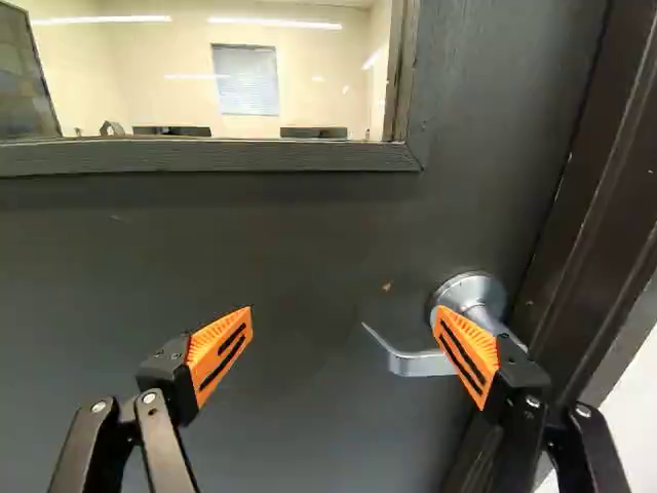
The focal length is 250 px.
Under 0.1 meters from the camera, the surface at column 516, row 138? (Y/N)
N
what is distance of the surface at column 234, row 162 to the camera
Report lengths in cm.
Roughly 17.8 centimeters from the viewpoint.
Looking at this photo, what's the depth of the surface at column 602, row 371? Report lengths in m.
Looks like 0.204 meters.
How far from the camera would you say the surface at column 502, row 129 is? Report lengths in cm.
I'd say 20.0 centimeters.
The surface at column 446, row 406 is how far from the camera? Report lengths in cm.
Looks like 34.1 centimeters.
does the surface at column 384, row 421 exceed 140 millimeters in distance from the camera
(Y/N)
Y
